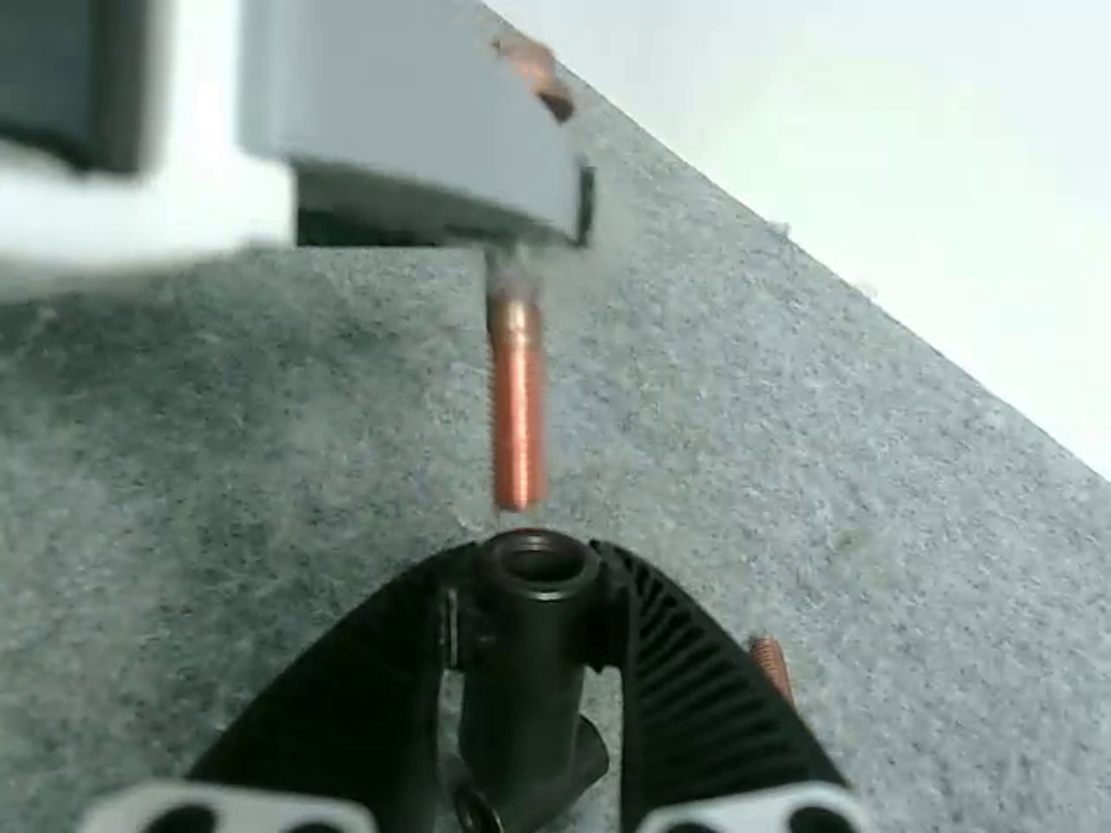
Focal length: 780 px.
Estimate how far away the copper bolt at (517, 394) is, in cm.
11.9
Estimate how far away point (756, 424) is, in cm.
32.1
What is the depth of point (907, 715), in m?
0.239
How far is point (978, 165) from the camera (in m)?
0.396
